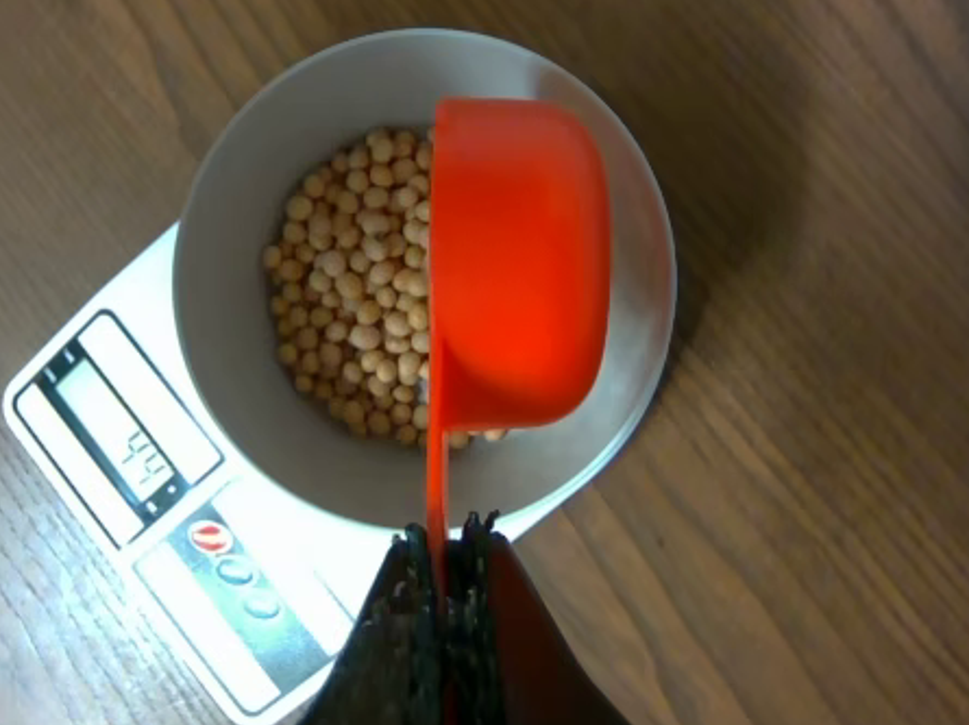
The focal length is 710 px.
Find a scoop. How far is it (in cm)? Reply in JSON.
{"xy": [519, 199], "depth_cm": 10.5}
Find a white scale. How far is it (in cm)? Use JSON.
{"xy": [249, 571], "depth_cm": 23.7}
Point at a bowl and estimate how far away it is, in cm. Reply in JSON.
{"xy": [371, 83], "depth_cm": 18.0}
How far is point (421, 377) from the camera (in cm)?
20.2
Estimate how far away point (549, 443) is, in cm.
18.4
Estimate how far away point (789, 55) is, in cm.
23.7
